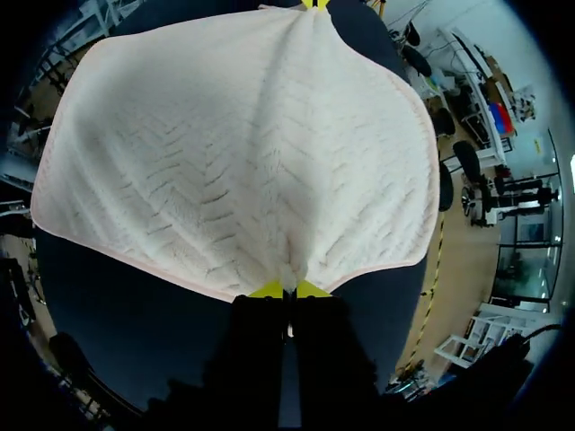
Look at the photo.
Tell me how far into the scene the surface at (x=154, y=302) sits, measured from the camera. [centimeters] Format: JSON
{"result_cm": 15.1}
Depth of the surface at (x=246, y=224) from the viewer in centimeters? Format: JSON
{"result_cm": 15.8}
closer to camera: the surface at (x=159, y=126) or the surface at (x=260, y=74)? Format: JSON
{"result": "surface at (x=159, y=126)"}
